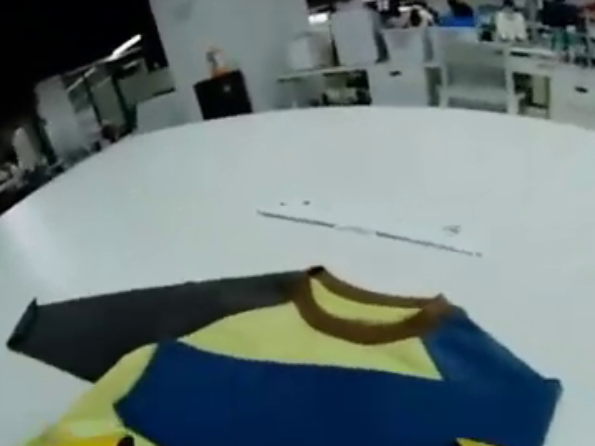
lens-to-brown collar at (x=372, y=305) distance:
28.0 cm
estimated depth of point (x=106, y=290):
40.5 cm
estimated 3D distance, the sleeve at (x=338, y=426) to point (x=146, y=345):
20.3 cm
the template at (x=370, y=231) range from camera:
39.0 cm
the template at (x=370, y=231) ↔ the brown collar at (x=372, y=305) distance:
12.6 cm
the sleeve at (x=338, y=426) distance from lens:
18.9 cm
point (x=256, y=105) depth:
281.0 cm
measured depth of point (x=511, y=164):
48.0 cm
